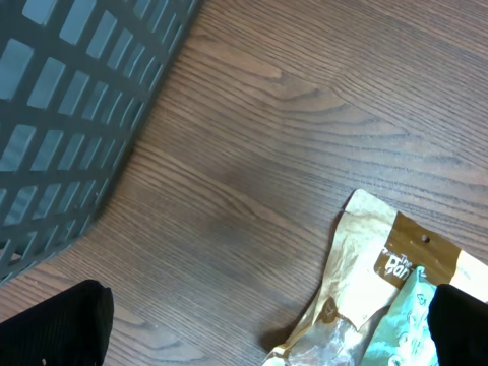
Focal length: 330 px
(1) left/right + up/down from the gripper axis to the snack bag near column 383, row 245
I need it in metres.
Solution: right 0.111 m, then down 0.114 m
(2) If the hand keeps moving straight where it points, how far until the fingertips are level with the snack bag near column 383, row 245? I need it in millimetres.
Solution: roughly 180 mm
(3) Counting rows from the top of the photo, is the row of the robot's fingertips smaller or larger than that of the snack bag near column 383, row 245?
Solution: larger
